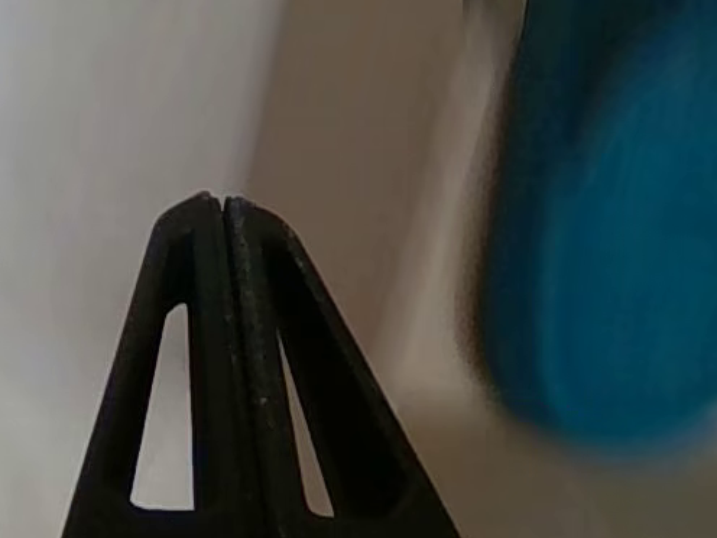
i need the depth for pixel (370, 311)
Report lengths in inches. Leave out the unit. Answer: 10.7
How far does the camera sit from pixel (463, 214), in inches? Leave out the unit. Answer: 10.8
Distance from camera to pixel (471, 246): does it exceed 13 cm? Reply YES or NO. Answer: YES
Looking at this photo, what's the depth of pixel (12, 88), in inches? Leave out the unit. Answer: 8.9
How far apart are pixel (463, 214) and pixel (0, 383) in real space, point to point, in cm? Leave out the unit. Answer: 14.0
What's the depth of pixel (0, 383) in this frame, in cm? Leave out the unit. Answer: 25.7
